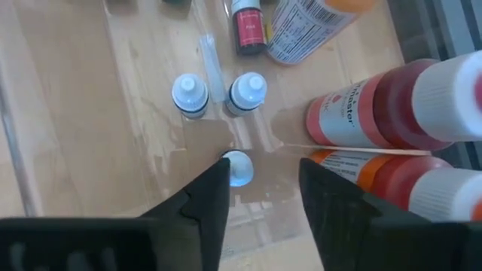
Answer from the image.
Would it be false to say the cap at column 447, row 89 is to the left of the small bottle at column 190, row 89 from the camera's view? Yes
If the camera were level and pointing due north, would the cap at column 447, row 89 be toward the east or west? East
